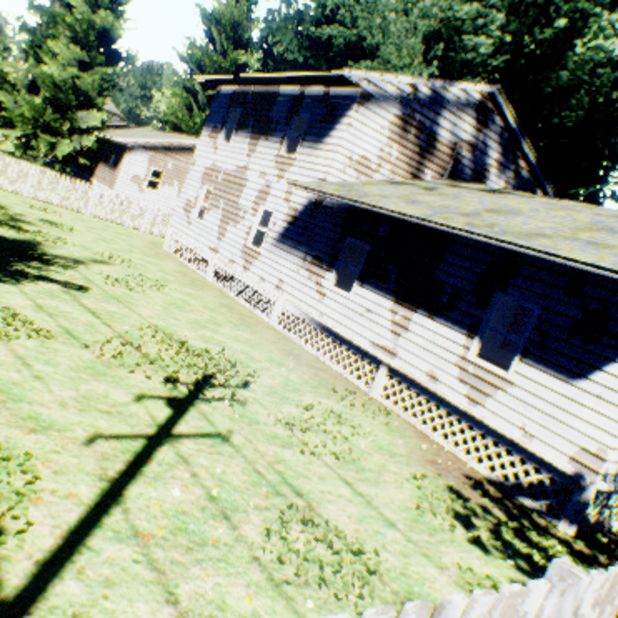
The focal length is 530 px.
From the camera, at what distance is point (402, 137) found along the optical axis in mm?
18078

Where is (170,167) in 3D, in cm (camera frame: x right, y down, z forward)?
(-1009, -1028, 3713)

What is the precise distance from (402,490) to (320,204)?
394 inches

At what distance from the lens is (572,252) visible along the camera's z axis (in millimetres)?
10023

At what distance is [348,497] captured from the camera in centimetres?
814

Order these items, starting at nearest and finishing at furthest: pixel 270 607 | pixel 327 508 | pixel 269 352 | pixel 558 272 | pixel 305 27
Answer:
1. pixel 270 607
2. pixel 327 508
3. pixel 558 272
4. pixel 269 352
5. pixel 305 27

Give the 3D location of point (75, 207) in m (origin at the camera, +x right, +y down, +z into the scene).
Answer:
(-11.95, -5.21, 25.76)

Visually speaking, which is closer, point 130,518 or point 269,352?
point 130,518

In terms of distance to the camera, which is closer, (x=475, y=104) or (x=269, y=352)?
(x=269, y=352)

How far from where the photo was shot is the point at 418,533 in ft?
26.1

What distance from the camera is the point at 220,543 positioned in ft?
19.0

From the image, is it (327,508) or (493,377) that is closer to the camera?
(327,508)

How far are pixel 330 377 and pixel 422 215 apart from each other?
4823 millimetres

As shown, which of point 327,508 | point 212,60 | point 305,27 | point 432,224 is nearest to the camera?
point 327,508

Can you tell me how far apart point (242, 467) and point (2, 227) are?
13.2 metres

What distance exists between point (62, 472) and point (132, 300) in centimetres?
859

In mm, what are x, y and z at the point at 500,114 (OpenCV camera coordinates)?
(6937, -7236, 20253)

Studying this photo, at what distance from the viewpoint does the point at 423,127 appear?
728 inches

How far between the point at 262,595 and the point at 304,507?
6.57 feet

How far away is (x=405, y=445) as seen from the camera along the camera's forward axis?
1145 cm

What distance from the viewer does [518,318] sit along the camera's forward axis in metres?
22.2

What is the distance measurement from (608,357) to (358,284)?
6.38 metres

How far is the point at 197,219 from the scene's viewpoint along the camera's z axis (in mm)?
23029
